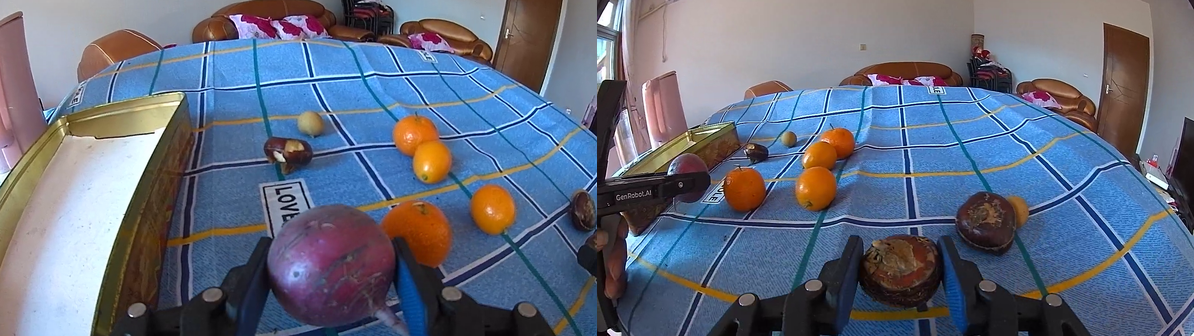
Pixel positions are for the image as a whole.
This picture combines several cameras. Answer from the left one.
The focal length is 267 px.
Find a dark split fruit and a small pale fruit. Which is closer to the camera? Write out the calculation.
Dark split fruit: pixel (287, 151), depth ≈ 20.8 cm
Small pale fruit: pixel (311, 124), depth ≈ 27.0 cm
Depths: 20.8 < 27.0
Closer: dark split fruit
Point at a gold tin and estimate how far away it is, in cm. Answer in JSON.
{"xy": [122, 104], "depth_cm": 22.1}
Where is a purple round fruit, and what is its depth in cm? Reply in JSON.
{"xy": [331, 265], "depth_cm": 8.4}
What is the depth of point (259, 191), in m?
0.20
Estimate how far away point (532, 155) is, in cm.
29.8
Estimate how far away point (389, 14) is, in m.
3.54
